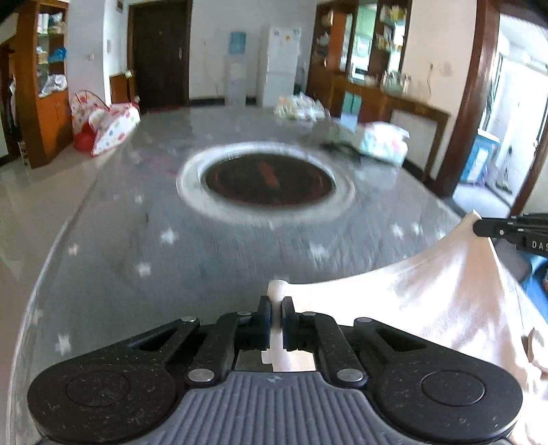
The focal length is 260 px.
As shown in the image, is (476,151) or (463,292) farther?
(476,151)

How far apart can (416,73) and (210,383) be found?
2702 millimetres

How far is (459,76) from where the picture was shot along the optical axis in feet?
4.341

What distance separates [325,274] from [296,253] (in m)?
0.043

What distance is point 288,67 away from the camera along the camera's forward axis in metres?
3.242

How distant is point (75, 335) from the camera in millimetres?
175

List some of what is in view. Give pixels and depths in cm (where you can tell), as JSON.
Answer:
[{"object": "pale ring", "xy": [267, 181]}, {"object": "grey star-patterned table", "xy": [137, 212], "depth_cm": 32.7}, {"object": "white garment", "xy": [445, 294], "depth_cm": 19.9}]

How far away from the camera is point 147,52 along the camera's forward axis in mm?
2845

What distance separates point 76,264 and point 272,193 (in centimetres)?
30.6

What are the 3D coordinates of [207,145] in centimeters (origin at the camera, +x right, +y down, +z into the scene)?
(-15.9, -21.9, 54.2)

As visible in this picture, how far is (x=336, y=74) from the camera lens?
10.856ft

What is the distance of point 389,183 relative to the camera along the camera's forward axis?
1.553ft

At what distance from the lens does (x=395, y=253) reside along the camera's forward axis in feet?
1.018

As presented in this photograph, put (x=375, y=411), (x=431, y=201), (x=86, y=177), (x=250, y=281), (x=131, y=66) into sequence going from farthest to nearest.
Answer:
(x=131, y=66) → (x=86, y=177) → (x=431, y=201) → (x=250, y=281) → (x=375, y=411)

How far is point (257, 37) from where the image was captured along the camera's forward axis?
308.5 cm

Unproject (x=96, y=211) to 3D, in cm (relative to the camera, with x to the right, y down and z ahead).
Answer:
(-27.8, -4.5, 32.1)

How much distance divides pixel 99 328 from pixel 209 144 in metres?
0.467

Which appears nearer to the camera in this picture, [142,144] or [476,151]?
[142,144]
